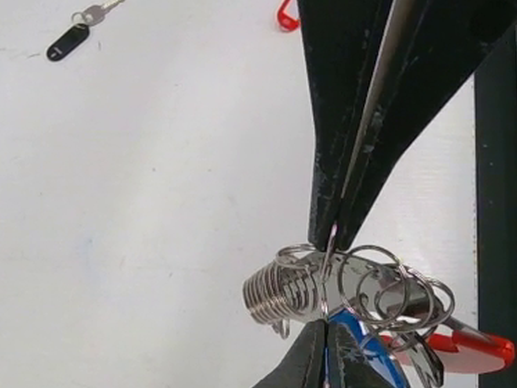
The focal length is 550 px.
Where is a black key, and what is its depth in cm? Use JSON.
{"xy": [81, 31], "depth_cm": 51.6}
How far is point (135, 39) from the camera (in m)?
0.507
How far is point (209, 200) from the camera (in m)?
0.428
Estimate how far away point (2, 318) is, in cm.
41.6
